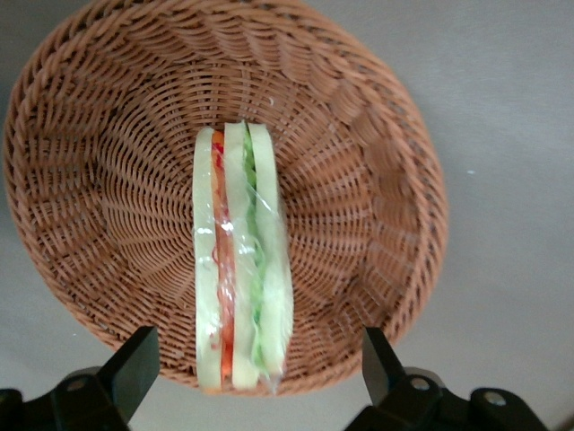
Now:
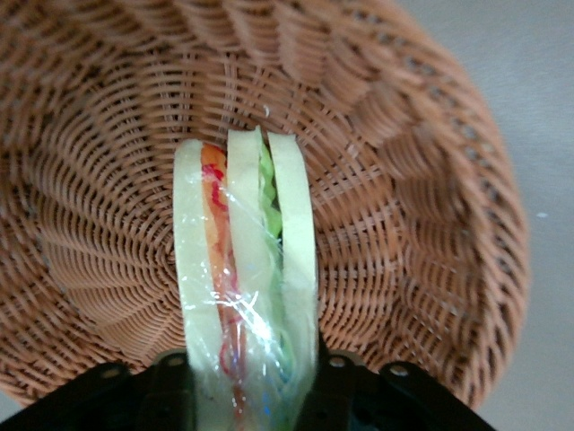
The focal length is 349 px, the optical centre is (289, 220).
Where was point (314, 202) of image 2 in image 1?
[306, 165]
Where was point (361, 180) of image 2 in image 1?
[339, 149]
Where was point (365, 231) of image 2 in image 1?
[343, 186]
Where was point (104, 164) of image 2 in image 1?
[154, 144]
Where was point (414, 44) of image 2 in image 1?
[361, 56]
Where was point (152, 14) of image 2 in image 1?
[195, 39]
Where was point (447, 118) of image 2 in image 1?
[385, 101]
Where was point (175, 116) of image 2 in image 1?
[207, 107]
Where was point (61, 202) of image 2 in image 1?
[120, 175]
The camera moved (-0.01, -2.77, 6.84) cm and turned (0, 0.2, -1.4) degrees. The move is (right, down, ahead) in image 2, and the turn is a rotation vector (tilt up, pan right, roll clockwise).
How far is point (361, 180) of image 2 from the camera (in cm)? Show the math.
Same point in image 1: (339, 149)
Lens distortion: small
Without the rotation = (339, 149) rotated by (0, -0.2, 1.4) degrees = (339, 150)
Parallax in y = 150 - 180 = -30 px
Pixels from centre = 150 - 220 = -70 px
Depth = (focal length * move down - pixels from centre * move ahead) / parallax = (349 * (-2.77) - (-70) * 6.84) / (-30) = (-966.73 - (-478.8)) / (-30) = -487.93 / (-30) = 16.3 cm
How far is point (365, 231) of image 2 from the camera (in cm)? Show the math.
Same point in image 1: (343, 186)
Lens distortion: small
Without the rotation = (343, 186) rotated by (0, -0.2, 1.4) degrees = (343, 187)
Parallax in y = 187 - 231 = -44 px
Pixels from centre = 187 - 220 = -33 px
Depth = (focal length * move down - pixels from centre * move ahead) / parallax = (349 * (-2.77) - (-33) * 6.84) / (-44) = (-966.73 - (-225.72)) / (-44) = -741.01 / (-44) = 16.8 cm
